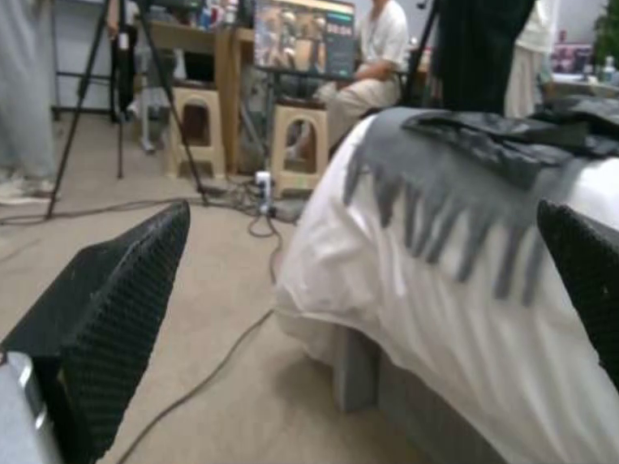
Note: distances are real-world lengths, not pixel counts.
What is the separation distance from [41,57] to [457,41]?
5.534 feet

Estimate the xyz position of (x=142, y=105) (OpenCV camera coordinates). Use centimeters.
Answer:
(-111.6, -64.2, 268.4)

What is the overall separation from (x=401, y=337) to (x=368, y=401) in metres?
0.333

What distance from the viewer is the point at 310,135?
215.3 cm

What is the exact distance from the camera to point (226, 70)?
2387 mm

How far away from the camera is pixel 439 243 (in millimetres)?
573

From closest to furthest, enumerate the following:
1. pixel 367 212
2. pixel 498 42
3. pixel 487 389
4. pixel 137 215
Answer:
pixel 487 389 → pixel 367 212 → pixel 498 42 → pixel 137 215

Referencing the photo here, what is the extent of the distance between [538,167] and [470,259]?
0.122 m

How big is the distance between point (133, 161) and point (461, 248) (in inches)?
93.64

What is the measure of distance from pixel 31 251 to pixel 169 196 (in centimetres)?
72.6

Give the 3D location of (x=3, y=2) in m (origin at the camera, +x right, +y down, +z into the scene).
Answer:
(-1.176, -0.667, 1.554)

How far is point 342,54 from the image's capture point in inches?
88.01

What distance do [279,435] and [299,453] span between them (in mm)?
58

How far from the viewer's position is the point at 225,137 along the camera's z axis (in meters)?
2.468

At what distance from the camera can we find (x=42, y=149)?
5.860 ft

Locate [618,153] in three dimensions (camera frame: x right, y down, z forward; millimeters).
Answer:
(349, -66, 425)

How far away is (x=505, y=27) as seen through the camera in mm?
1001

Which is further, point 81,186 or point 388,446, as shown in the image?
point 81,186

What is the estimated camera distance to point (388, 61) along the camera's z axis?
2516 millimetres

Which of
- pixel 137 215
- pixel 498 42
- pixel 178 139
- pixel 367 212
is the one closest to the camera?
pixel 367 212

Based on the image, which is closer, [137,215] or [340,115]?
[137,215]

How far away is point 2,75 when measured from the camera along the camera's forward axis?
163.2 cm

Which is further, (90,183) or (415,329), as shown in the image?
(90,183)
